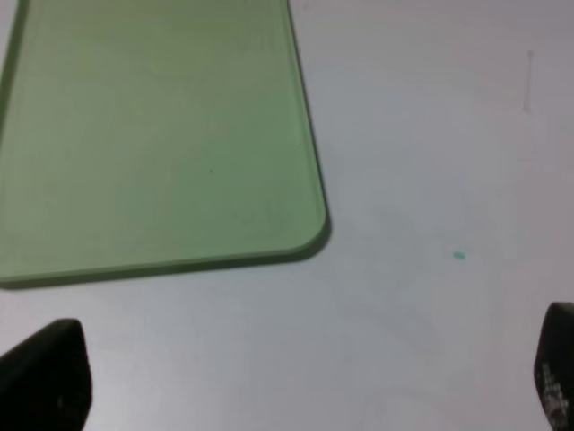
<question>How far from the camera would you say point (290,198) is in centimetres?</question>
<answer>43.4 cm.</answer>
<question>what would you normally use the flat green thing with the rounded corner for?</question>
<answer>it looks like a tray, which is normally used for holding or carrying things.</answer>
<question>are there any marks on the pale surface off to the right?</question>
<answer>yes, there's a small teal spot and a thin, faint grey line.</answer>
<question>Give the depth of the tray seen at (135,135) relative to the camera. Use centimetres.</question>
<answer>47.2 cm.</answer>
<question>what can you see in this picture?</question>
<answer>a green tray on a pale, whitish surface, with the black tips of a gripper at the bottom corners.</answer>
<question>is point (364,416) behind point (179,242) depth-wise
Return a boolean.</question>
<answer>False</answer>
